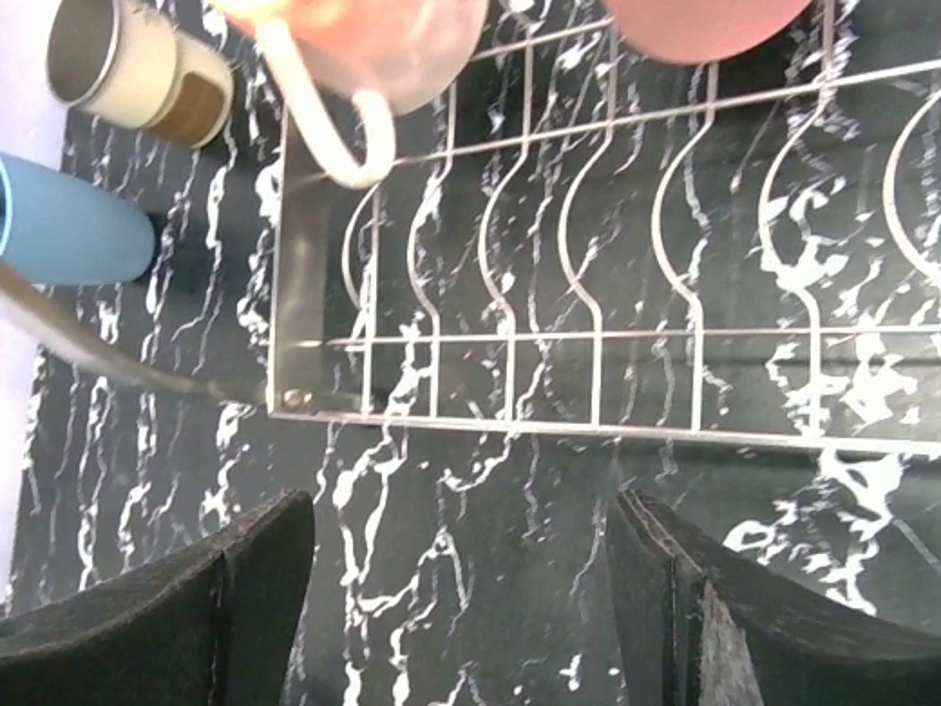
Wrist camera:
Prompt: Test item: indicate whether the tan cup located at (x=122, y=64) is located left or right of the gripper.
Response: left

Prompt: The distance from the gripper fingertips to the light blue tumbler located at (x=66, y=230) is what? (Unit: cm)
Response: 40.5 cm

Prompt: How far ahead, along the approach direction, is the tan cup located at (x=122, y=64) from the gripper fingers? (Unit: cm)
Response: 32.9 cm

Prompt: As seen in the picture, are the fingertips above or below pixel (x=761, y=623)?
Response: above

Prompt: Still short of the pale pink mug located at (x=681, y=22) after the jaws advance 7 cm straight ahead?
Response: yep

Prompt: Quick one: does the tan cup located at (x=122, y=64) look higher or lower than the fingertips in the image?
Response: higher

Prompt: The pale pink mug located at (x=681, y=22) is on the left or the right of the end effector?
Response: right

